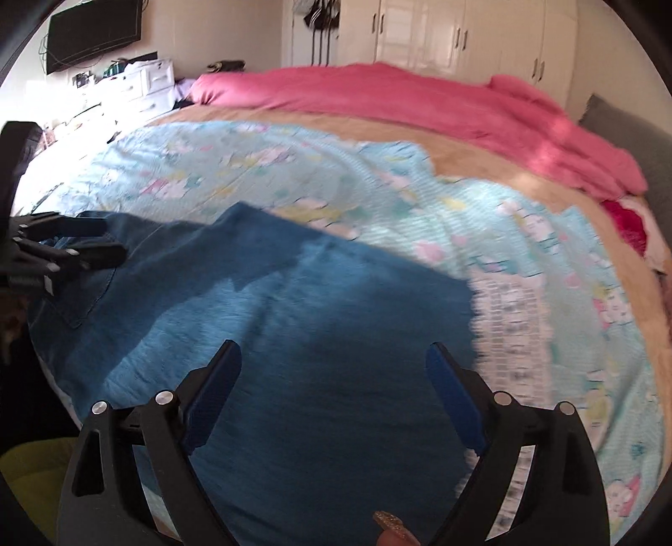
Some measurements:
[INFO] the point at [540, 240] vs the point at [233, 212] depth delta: 1.4 inches
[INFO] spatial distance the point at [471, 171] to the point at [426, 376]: 16.9 inches
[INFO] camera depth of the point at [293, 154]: 14.5 inches
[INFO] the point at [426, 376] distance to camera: 5.3 inches
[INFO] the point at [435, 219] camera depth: 10.9 inches
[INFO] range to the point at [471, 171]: 16.2 inches
